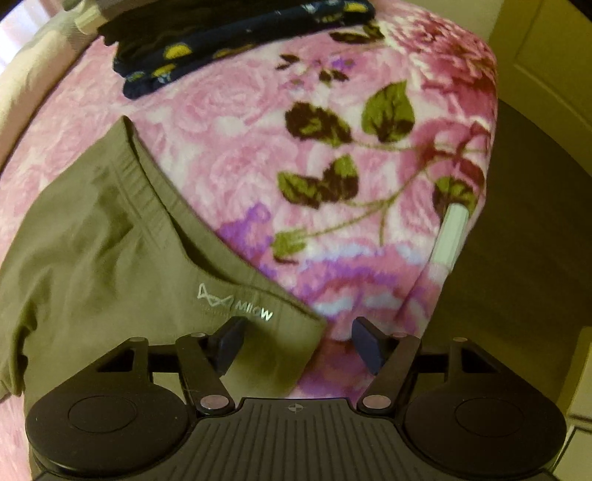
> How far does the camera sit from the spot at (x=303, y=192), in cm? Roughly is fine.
19 centimetres
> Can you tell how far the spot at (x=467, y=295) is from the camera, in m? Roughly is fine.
0.72 metres
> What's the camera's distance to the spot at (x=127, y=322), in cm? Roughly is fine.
18 centimetres
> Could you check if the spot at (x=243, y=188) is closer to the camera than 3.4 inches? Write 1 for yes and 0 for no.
0
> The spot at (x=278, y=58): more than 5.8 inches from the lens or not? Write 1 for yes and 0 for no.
1
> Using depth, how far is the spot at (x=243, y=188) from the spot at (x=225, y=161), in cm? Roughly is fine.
3 centimetres
